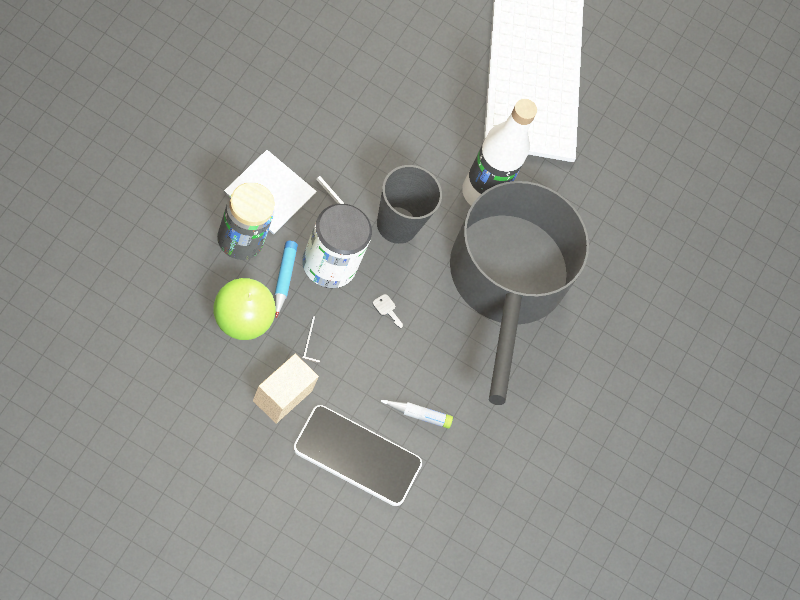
The key at (386,308) appears at a camera distance of 3.2 m.
In the real scene, the key at (386,308) and the pot at (517,261) are separated by 0.2 m, point to point.
Between the marker at (285,274) and the box at (285,388), the distance is 0.2 m.
Looking through the camera, the box at (285,388) is about 3.0 m away.
Measured from the camera, the marker at (285,274) is 3.1 m away.
Taking depth into account, the surface at (285,217) and the surface at (567,127) are 0.4 m apart.
Going straight from the surface at (483,235) to the surface at (674,402) covers 0.3 m.
Along the camera's viewing axis, the surface at (313,385) is 3.1 m out.
